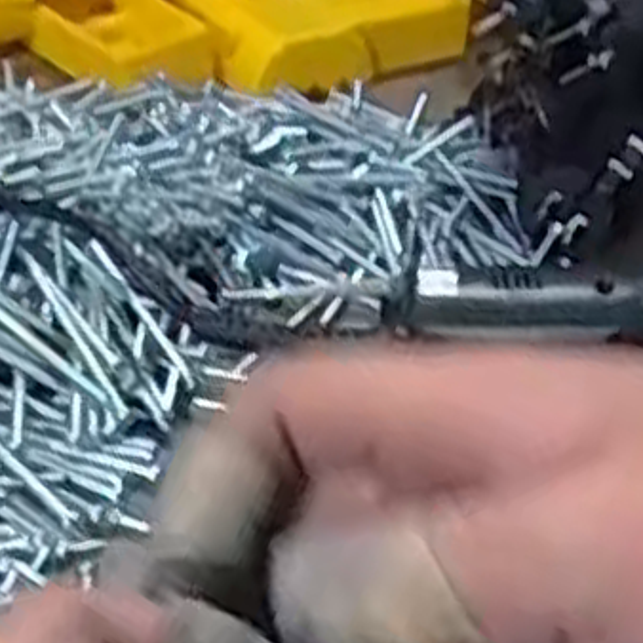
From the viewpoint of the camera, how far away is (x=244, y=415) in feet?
0.784

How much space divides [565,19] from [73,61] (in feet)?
0.741

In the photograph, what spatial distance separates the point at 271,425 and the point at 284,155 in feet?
0.942

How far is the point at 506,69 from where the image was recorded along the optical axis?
0.495 m

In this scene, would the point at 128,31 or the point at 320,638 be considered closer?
the point at 320,638

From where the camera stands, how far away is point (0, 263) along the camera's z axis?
43.0cm

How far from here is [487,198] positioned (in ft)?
1.707

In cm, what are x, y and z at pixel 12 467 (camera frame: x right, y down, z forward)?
(-8.4, 4.0, 39.7)

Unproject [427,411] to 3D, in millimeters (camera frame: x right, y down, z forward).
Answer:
(17, 14, 225)

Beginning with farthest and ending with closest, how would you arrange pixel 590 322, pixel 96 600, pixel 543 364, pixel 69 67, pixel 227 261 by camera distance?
pixel 69 67 → pixel 227 261 → pixel 590 322 → pixel 543 364 → pixel 96 600

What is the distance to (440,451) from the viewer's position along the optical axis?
0.741 ft

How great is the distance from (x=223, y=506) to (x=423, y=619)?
0.044 m

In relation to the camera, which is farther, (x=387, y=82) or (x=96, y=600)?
(x=387, y=82)

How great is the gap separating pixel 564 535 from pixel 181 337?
244 millimetres

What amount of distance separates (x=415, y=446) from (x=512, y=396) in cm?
1.9

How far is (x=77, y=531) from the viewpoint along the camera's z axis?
385 millimetres

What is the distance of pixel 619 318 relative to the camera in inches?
16.28

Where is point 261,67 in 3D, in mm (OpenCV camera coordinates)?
(-24, -105, 584)

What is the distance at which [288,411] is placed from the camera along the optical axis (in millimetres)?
237

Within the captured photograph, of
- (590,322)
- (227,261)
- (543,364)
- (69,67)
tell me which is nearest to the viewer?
(543,364)

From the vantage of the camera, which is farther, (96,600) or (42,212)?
(42,212)

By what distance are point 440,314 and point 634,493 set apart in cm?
21.2

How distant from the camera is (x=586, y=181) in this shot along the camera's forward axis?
19.57 inches
